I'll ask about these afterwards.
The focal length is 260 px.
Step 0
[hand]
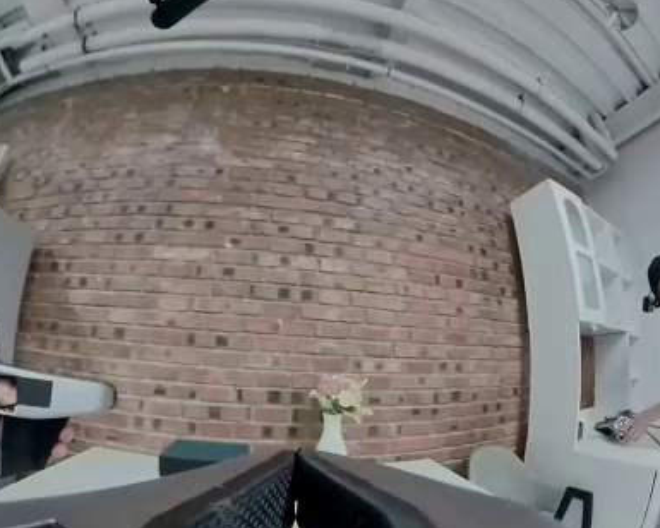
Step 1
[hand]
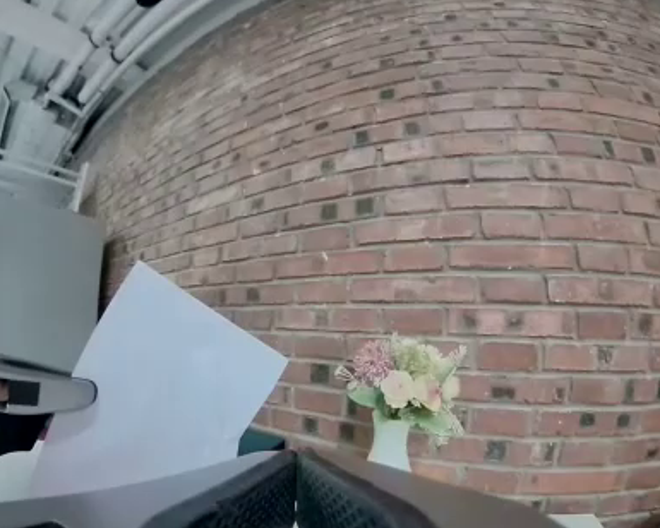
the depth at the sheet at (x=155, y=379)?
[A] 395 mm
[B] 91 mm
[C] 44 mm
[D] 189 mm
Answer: D
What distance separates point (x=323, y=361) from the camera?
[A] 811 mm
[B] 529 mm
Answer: B
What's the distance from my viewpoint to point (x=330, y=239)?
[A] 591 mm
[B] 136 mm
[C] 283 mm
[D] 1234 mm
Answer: A
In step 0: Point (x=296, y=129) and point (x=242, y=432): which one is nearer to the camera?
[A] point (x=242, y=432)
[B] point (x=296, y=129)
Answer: A
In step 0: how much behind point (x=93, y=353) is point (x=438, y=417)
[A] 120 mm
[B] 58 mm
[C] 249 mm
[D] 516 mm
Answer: C
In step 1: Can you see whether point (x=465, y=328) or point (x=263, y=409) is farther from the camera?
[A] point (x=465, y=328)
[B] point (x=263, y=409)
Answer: B
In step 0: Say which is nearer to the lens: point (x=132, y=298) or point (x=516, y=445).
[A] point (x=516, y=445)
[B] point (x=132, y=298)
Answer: B
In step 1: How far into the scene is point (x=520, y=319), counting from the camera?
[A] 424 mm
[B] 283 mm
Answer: A
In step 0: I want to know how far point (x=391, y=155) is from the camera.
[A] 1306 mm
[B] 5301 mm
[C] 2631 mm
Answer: A
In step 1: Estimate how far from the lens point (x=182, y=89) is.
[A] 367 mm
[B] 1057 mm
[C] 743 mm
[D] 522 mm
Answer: B
